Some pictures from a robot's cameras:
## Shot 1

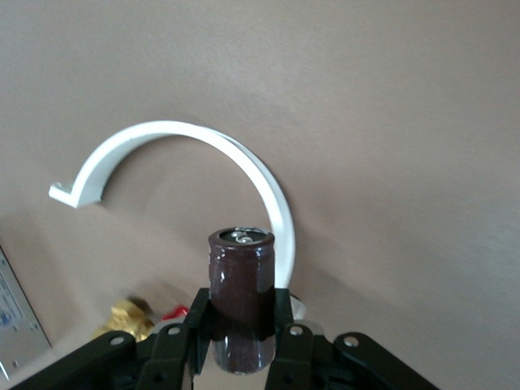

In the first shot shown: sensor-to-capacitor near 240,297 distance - 135mm.
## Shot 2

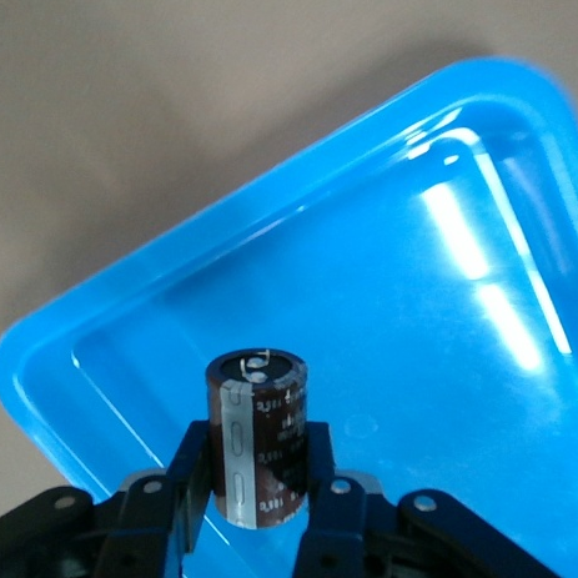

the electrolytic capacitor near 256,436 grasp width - 28mm.
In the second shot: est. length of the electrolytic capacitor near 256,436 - 52mm.
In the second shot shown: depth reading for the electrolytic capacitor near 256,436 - 133mm.
